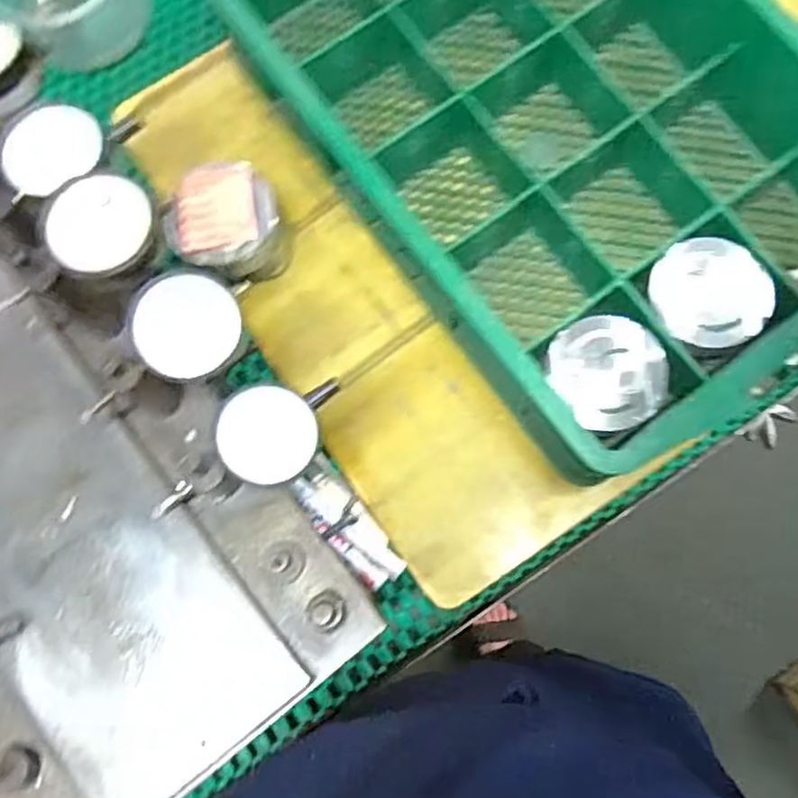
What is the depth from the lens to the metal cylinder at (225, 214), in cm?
52.5
